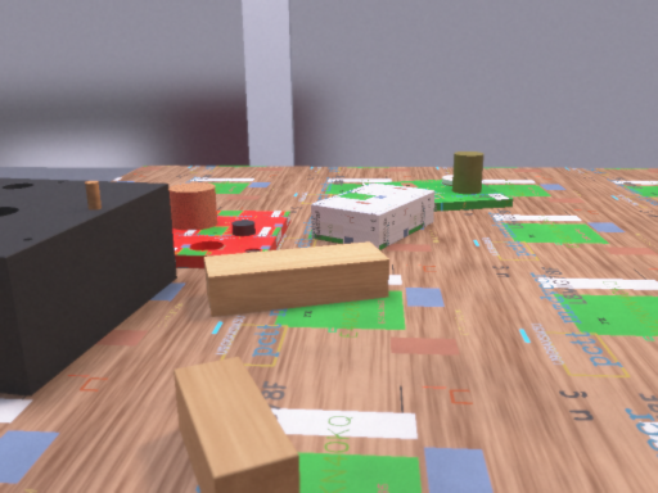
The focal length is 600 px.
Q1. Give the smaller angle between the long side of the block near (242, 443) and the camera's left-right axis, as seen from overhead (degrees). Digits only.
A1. 67

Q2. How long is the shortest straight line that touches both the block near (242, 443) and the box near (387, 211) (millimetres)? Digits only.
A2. 257

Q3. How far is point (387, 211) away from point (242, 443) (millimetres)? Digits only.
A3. 330

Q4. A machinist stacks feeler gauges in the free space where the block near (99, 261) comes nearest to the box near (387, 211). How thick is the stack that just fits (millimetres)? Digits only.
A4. 141

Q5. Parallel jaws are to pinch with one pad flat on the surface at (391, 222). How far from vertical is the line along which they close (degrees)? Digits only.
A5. 90

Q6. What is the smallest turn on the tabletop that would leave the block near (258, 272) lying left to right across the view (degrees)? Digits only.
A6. 15

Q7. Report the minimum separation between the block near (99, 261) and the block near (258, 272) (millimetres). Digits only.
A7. 34

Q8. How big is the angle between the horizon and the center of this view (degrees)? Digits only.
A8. 18

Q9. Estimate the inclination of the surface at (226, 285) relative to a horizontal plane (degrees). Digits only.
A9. 90

